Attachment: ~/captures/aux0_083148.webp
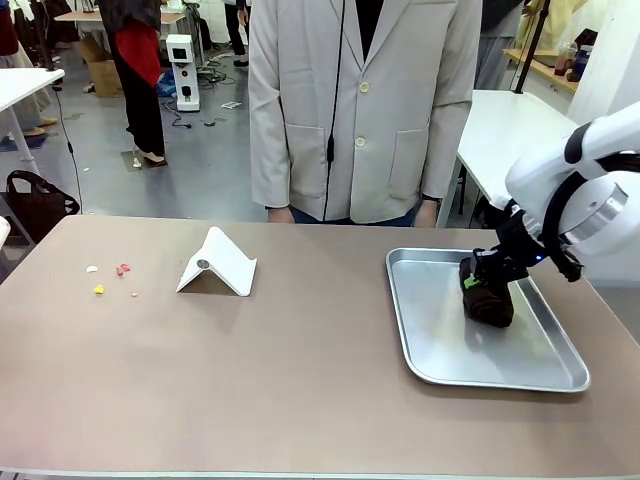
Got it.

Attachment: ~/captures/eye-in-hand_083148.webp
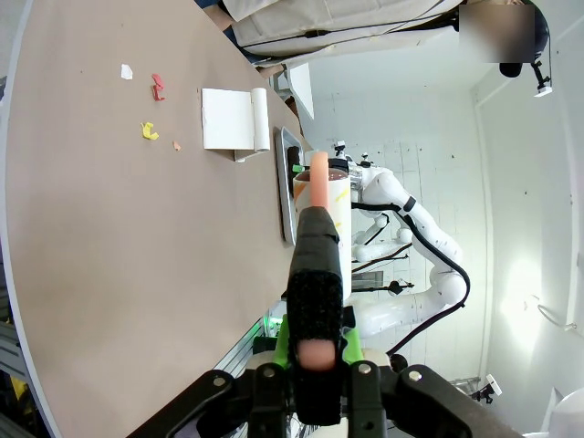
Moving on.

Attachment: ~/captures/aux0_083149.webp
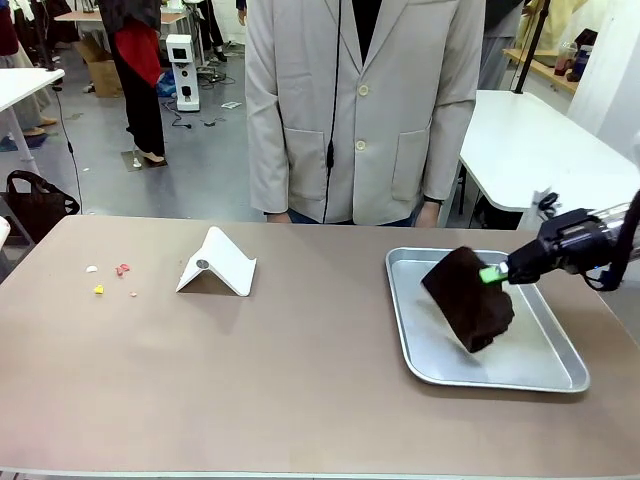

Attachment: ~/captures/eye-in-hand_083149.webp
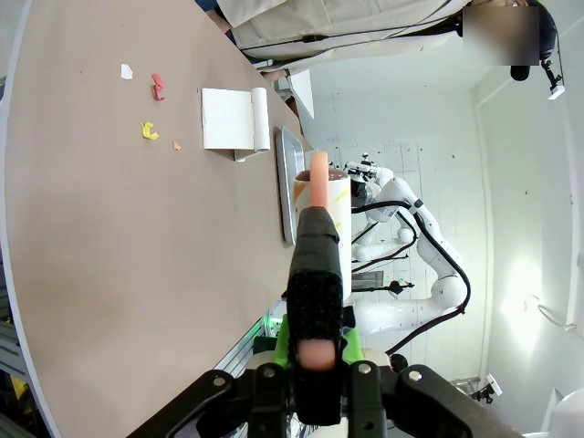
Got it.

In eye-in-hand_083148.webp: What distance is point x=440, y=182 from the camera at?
3.85 metres.
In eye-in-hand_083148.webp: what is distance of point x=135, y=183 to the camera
0.33 metres.
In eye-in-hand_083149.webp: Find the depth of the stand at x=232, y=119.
0.52 metres.
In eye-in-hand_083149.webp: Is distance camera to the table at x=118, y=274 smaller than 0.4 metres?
Yes.
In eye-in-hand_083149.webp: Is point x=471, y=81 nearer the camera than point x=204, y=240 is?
No.
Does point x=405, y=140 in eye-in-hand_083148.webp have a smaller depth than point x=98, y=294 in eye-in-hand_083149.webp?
No.
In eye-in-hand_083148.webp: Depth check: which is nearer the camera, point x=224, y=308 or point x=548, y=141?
Point x=224, y=308.
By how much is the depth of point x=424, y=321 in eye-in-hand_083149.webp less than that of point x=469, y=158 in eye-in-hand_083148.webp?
2.69 metres.
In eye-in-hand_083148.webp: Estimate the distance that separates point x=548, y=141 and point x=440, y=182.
1.74 metres.
